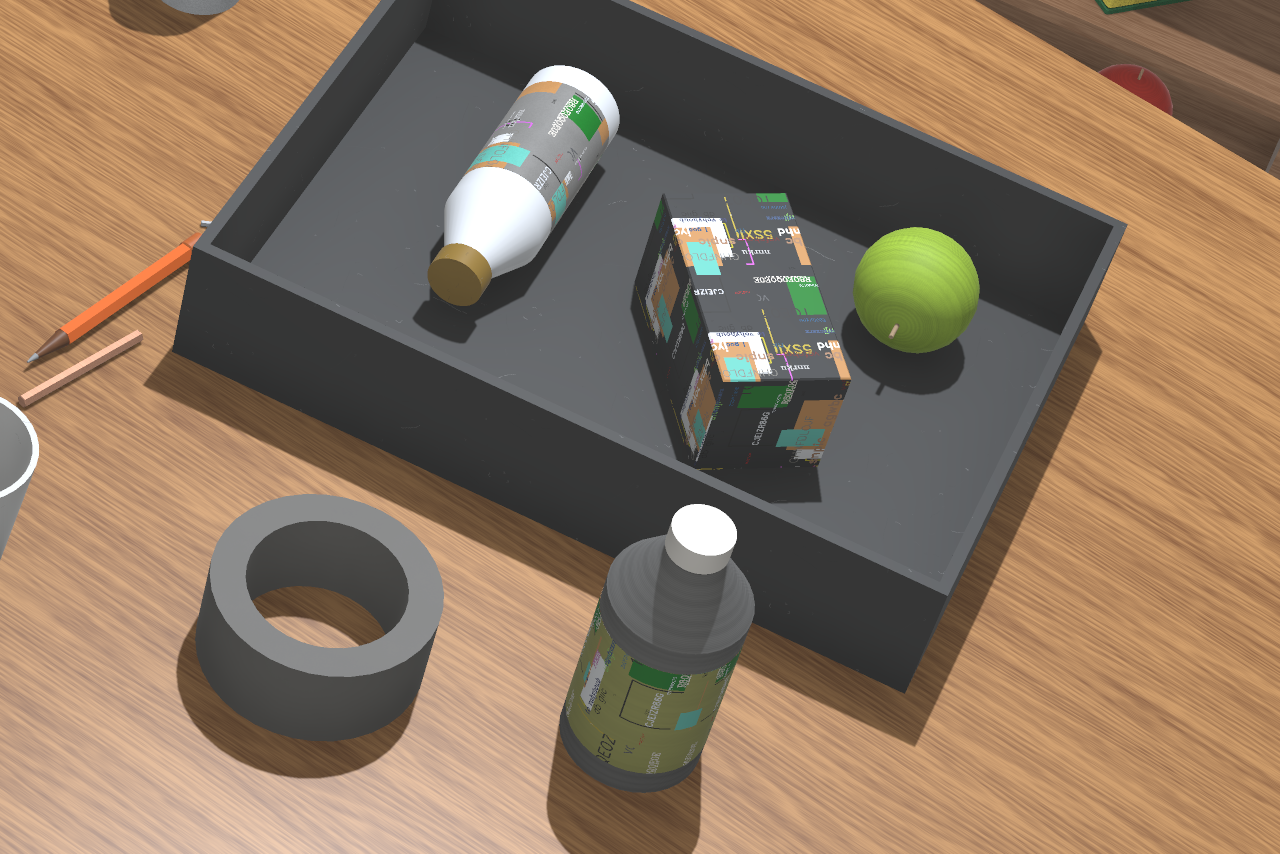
The nearer to the camera, of the box near (741,331) and the surface at (1184,18), is the box near (741,331).
By my estimate, the bottle near (522,181) is 1.99 m from the camera.
The 3D distance between the bottle near (522,181) and the box near (741,331) comes to 0.15 m.
The distance from the camera to the surface at (481,291) comes out to 1.96 m.
The surface at (181,200) and the pencil near (118,298) sit about 0.09 m from each other.
The range from the camera to the pencil near (118,298) is 1.93 m.
The surface at (43,148) is at a depth of 2.01 m.
